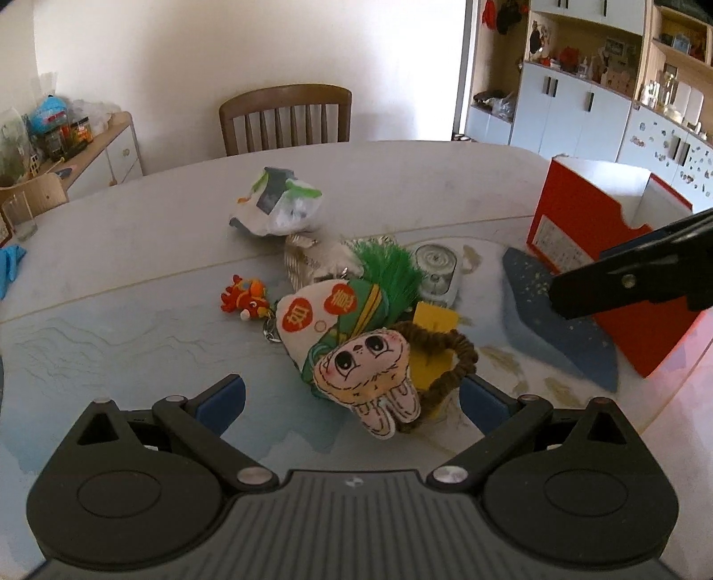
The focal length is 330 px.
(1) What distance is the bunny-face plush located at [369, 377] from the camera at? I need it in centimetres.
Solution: 16.6 cm
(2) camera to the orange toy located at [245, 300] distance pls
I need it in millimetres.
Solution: 258 mm
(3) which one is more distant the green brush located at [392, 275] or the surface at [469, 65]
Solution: The surface at [469, 65]
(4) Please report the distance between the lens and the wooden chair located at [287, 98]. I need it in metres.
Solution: 0.968 m
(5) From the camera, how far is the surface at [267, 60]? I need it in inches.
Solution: 35.7 in
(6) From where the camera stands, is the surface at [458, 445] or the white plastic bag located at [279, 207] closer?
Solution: The surface at [458, 445]
